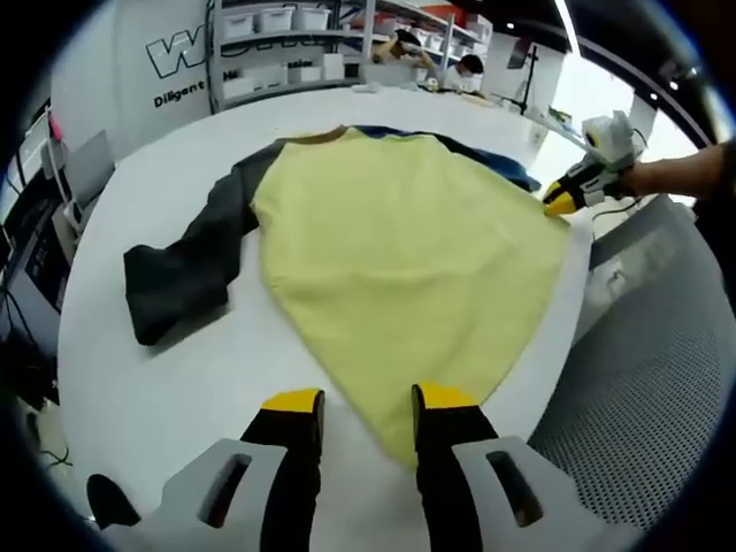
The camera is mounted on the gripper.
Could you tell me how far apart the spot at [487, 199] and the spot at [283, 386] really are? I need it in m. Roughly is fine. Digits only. 0.30
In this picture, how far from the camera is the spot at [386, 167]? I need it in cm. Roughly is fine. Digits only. 30
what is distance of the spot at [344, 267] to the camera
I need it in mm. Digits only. 180
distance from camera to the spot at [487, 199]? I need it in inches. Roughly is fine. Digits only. 11
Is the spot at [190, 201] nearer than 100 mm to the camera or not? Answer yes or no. No
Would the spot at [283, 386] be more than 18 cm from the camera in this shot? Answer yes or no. No
